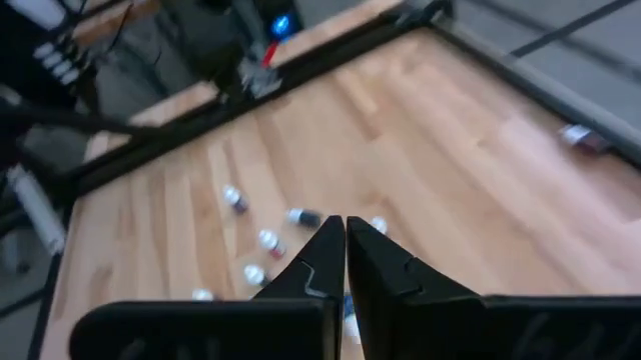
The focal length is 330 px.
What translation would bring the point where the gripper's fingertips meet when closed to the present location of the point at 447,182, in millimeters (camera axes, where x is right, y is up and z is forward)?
(145, 12, 284)

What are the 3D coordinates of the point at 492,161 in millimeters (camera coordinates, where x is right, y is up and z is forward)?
(210, 19, 392)

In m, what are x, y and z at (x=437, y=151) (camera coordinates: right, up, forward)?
(0.155, 0.034, 0.425)

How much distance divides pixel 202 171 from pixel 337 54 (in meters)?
0.323

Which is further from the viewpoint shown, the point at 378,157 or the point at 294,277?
the point at 378,157

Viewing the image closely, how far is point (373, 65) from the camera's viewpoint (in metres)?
0.577

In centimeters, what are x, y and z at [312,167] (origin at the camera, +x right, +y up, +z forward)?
(-0.8, 1.4, 47.4)

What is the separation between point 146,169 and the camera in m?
0.596

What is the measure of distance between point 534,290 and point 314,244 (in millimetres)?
307

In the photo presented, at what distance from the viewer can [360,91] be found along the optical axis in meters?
0.545

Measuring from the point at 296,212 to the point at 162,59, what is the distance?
84.43 inches

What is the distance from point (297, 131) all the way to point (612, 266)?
0.415 metres

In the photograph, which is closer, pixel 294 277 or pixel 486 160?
pixel 294 277

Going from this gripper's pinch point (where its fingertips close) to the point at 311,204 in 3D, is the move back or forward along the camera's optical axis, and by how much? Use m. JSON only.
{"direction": "forward", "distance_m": 0.326}

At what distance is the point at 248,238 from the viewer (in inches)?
17.06

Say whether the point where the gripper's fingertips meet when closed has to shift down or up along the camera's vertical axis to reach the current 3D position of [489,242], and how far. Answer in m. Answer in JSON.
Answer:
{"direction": "down", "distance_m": 0.050}

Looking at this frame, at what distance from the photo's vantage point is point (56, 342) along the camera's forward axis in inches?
16.64

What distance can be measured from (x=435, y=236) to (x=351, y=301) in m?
0.117

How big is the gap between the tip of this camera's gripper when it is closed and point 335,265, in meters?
0.038

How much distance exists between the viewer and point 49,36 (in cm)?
137.0

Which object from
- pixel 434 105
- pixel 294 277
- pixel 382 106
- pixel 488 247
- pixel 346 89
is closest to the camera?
pixel 294 277

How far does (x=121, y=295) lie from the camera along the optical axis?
438mm

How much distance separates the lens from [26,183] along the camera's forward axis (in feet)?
1.744

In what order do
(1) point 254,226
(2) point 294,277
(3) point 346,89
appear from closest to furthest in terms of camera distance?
(2) point 294,277 < (1) point 254,226 < (3) point 346,89

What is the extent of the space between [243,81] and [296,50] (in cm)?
14.2

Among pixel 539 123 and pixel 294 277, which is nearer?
pixel 294 277

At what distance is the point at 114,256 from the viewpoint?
1.594ft
